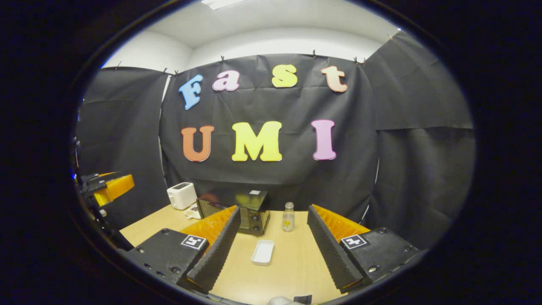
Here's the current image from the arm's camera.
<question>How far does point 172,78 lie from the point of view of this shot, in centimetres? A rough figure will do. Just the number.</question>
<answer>76</answer>
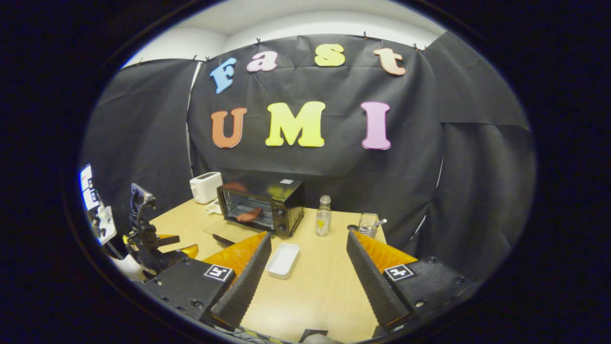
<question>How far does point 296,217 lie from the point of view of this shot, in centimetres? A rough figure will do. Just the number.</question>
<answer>61</answer>
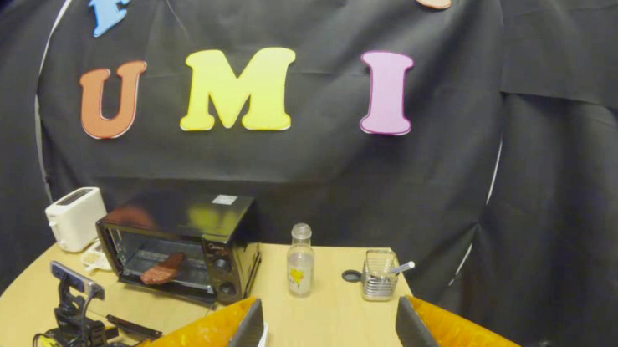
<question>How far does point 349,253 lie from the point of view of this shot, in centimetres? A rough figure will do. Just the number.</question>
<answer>73</answer>
